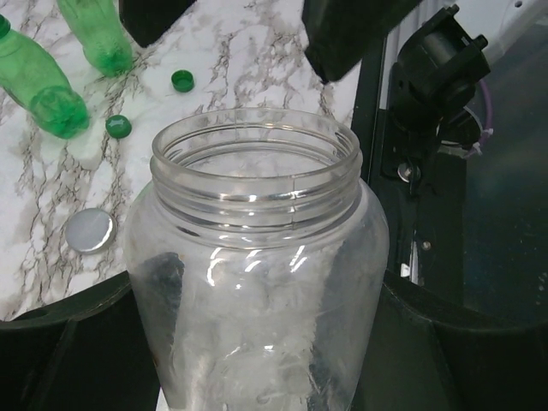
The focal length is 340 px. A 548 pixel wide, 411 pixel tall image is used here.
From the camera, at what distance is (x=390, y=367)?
8.5 centimetres

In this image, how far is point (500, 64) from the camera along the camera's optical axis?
1.745 feet

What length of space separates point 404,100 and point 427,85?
2.67 inches

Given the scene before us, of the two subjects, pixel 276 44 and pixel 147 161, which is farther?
pixel 276 44

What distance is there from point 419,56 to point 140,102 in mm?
355

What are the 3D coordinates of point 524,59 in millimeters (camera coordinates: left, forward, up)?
(-404, 540, 244)

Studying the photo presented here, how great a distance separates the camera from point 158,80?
1.547 ft

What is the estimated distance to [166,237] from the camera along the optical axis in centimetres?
6.8

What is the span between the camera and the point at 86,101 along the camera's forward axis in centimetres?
45.1

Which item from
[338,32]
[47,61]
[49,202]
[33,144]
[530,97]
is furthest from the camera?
[530,97]

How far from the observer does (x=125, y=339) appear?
0.092 metres

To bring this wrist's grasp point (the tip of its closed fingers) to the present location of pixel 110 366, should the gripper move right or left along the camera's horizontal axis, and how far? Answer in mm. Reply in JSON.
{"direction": "left", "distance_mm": 36}

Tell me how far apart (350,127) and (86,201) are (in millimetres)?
353

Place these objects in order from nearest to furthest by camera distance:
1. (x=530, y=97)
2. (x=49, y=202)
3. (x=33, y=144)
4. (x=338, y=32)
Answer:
(x=338, y=32) → (x=49, y=202) → (x=33, y=144) → (x=530, y=97)

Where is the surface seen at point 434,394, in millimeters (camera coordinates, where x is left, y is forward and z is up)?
(-31, 65, -36)

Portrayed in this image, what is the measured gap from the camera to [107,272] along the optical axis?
0.369 metres

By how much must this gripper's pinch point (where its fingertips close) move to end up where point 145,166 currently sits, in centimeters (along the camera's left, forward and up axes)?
(15.9, 27.1, 7.3)

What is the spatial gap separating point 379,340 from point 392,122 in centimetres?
42.5

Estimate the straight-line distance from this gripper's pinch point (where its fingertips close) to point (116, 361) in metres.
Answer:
0.075

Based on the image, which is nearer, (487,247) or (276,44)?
(487,247)

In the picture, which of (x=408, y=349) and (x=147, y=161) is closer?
(x=408, y=349)

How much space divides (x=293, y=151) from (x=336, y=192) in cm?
4.1

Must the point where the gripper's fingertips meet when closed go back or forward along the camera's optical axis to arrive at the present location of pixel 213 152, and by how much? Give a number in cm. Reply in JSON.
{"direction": "back", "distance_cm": 4.6}

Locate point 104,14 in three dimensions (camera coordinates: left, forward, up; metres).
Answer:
(0.205, 0.396, 0.233)

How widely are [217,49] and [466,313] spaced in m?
0.519

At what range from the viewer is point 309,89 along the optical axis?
0.485 meters

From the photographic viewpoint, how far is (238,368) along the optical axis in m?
0.074
